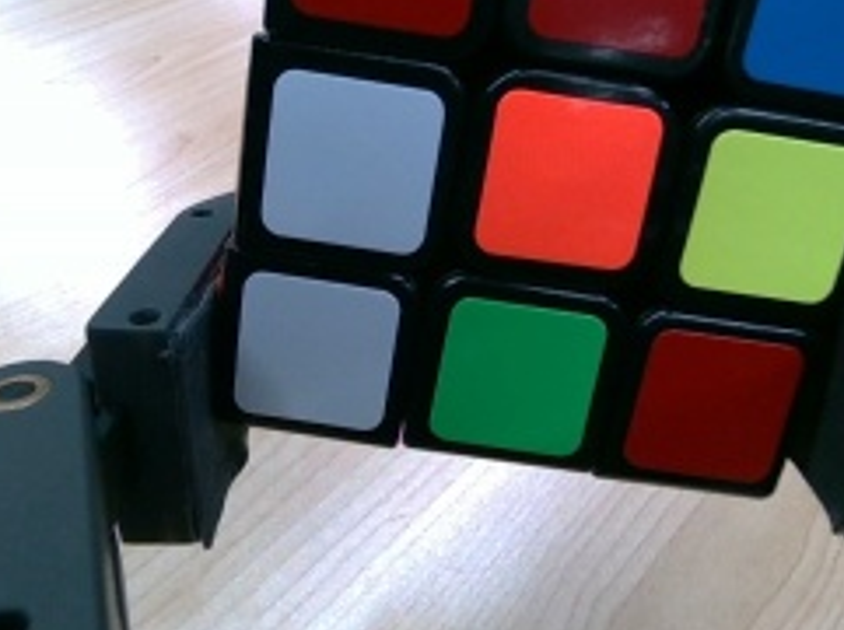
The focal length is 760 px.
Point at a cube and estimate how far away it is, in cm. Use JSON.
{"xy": [569, 162], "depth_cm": 7.7}
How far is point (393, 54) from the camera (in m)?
0.076
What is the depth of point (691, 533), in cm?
16.9
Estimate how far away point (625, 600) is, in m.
0.159
